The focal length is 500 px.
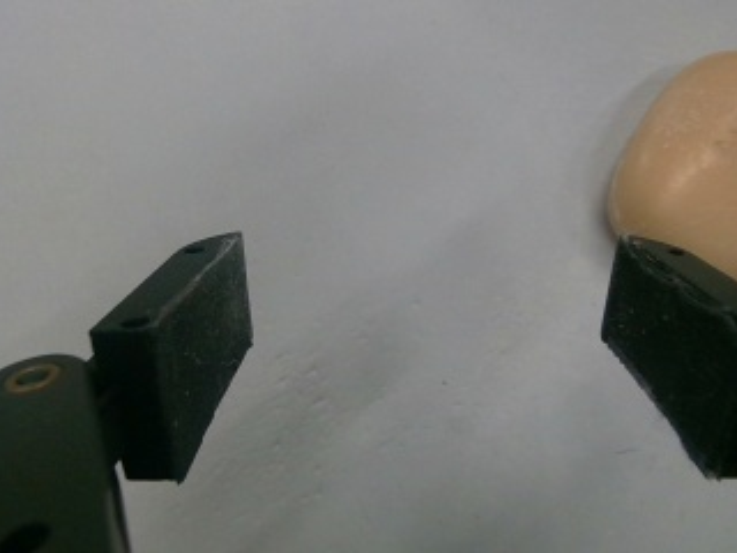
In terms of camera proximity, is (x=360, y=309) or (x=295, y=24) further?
(x=295, y=24)

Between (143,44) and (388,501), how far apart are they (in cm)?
18.4

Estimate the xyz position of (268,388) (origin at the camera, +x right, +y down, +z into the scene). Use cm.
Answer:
(-2.9, 3.3, 14.8)

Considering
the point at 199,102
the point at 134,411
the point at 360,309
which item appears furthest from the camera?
the point at 199,102

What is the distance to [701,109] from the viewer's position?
15.2 centimetres

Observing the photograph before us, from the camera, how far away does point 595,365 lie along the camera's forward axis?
0.492ft

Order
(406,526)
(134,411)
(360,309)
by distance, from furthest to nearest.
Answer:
(360,309) > (406,526) > (134,411)

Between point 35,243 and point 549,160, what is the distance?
17.4 cm

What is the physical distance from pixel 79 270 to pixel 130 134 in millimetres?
52

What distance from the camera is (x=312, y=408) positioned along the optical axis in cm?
14.6

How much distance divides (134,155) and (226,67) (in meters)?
0.048

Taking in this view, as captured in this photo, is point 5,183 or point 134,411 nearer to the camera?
point 134,411

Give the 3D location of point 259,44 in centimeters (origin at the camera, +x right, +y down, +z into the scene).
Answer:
(-4.2, -8.9, 19.4)

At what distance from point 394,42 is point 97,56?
0.367ft

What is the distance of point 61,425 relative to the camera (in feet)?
0.207

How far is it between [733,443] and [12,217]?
0.658ft

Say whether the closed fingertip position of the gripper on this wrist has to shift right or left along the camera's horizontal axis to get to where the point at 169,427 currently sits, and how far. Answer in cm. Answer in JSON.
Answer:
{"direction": "left", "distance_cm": 4.0}

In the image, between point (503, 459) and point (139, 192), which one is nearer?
point (503, 459)

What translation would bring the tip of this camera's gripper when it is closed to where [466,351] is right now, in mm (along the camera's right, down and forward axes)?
(19, 27, 45)

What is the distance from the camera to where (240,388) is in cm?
14.9

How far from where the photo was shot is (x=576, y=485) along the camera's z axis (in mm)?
138

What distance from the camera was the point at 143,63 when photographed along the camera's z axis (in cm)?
19.1

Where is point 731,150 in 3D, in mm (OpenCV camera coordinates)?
(110, -38, 145)

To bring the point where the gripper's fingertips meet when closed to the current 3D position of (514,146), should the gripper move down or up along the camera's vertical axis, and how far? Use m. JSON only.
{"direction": "up", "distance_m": 0.043}

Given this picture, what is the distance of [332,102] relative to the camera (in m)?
0.185

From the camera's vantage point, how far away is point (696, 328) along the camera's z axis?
77 mm

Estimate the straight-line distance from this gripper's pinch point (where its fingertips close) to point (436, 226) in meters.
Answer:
0.062
